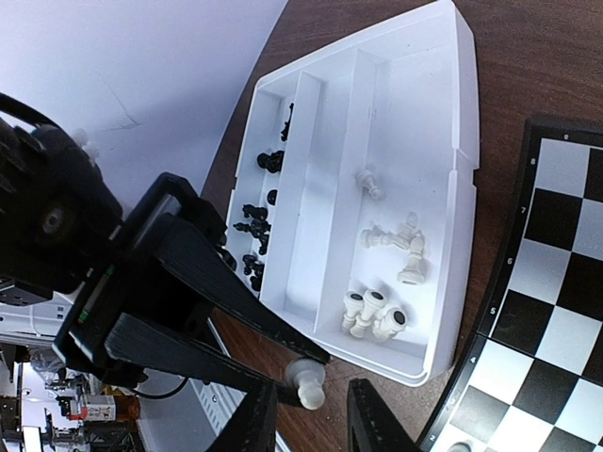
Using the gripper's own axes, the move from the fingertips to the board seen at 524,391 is 12.5 centimeters right, 5.8 centimeters down and 2.5 centimeters forward.
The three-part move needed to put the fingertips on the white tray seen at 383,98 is 6.9 centimeters right, 8.2 centimeters up and 23.7 centimeters forward.
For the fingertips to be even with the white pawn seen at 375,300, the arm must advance 12.5 centimeters.
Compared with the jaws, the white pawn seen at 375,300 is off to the right.
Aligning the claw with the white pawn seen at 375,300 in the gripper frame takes 4.9 centimeters right and 5.8 centimeters down.
